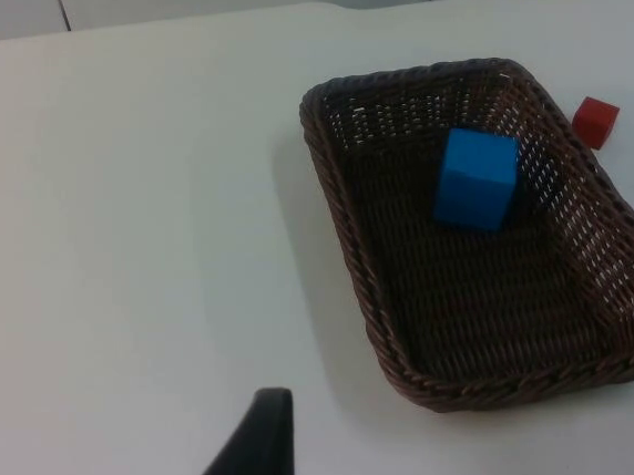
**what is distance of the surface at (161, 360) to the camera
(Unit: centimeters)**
46 centimeters from the camera.

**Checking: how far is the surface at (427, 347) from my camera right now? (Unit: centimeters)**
It's roughly 45 centimeters from the lens.

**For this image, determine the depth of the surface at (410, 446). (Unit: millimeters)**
Roughly 415 millimeters from the viewpoint.

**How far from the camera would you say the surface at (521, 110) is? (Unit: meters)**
Its depth is about 0.55 meters.

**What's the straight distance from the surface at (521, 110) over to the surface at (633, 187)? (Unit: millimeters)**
It comes to 114 millimeters.

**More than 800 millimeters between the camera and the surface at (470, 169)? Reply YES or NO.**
NO.

